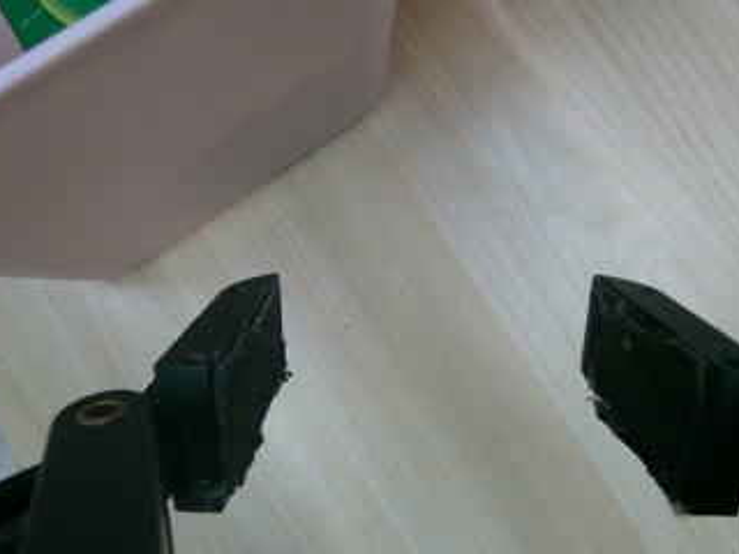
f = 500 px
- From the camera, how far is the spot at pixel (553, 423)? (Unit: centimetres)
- 20.0 centimetres.
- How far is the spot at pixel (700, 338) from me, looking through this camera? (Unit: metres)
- 0.070 metres.
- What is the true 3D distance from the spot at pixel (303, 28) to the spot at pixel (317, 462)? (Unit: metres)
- 0.156 metres.
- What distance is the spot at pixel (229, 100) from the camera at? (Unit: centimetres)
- 12.4 centimetres.
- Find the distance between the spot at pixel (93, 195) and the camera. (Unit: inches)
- 5.0 inches.
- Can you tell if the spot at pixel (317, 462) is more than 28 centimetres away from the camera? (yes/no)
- No.
